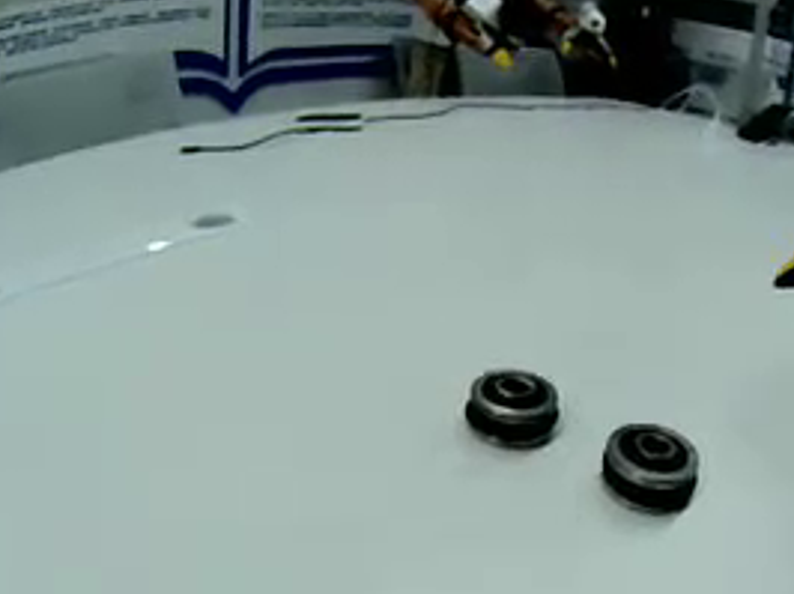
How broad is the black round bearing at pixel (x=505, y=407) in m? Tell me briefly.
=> Around 0.043 metres, I'd say.
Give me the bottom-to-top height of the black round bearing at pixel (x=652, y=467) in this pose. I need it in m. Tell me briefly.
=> It's 0.020 metres tall.
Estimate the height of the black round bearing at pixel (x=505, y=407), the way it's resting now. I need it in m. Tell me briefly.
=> It's 0.021 metres tall.
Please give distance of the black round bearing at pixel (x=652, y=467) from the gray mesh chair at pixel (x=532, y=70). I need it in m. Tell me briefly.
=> I'd say 1.669 metres.
